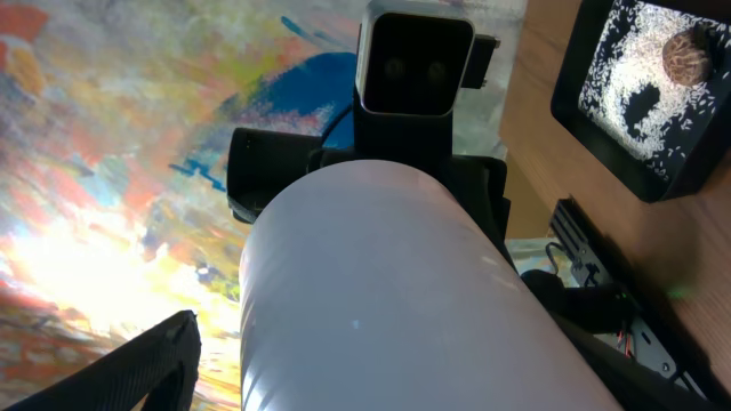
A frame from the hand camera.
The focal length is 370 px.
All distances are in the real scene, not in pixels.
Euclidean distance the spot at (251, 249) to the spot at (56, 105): 1087 mm
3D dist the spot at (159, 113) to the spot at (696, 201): 1022 mm
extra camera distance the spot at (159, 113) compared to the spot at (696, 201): 505 mm
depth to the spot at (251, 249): 99 mm
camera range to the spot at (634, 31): 468 mm
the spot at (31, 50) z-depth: 806 mm
